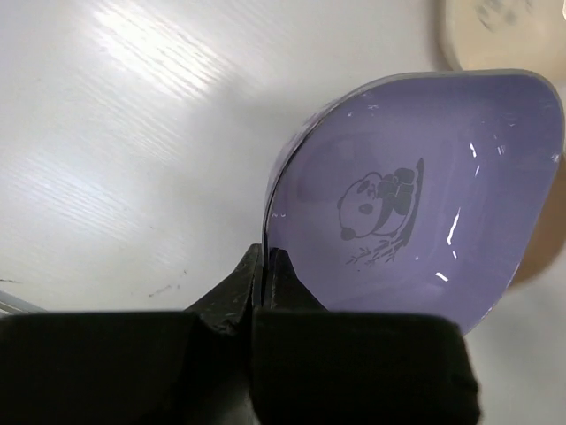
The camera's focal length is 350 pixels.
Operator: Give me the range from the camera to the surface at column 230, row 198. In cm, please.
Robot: 28.3
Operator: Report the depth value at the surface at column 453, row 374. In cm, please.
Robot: 3.0
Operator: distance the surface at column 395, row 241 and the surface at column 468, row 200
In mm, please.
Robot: 44
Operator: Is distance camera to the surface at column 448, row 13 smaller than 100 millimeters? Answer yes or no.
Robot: no
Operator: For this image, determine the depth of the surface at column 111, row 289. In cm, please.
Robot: 29.0
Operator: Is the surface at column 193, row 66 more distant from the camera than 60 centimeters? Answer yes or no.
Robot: no
